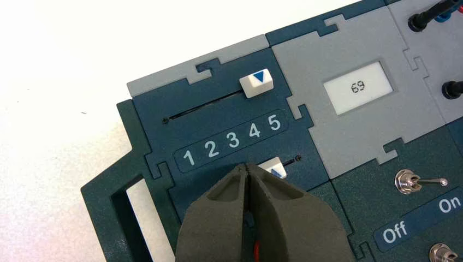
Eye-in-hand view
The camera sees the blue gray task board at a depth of 0.165 m.
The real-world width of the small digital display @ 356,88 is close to 0.025 m.
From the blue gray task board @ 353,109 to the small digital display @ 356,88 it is 0.016 m.
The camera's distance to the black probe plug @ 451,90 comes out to 0.170 m.
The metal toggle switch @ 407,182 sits 0.157 m from the camera.
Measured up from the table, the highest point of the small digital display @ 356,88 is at 0.086 m.
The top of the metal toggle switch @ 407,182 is 0.110 m above the table.
